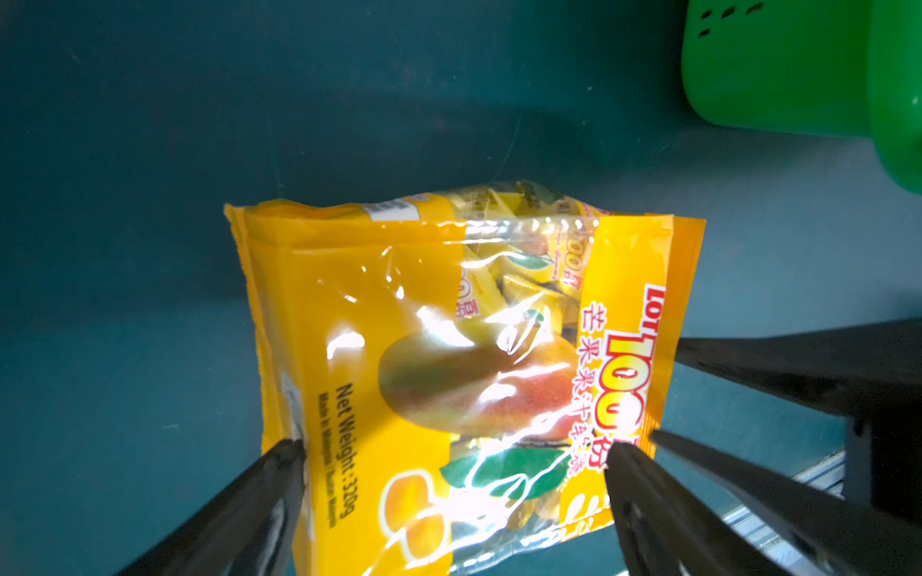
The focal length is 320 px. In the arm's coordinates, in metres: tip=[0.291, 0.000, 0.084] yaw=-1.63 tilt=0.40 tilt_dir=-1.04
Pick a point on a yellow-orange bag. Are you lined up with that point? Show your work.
Yellow-orange bag: pixel (468, 322)
Spot straight below the gripper: (449, 445)
Error right in the image ≈ 0.007 m
Error up in the image ≈ 0.037 m
Image right, in the arm's axes = (cos(yaw), sin(yaw)) = (cos(-1.63), sin(-1.63)) = (-0.059, -0.998)
Image up, in the arm's axes = (-sin(yaw), cos(yaw)) = (0.998, -0.059)
Move = error right × image right + error up × image up = 0.007 × (-0.059, -0.998) + 0.037 × (0.998, -0.059) = (0.037, -0.009) m
Target = tip + move = (0.291, 0.000) + (0.037, -0.009) = (0.328, -0.009) m
Length of the move = √(0.037² + (-0.009)²) = 0.038 m
Lined up (within 0.02 m)? 0.038 ≥ 0.02, so no
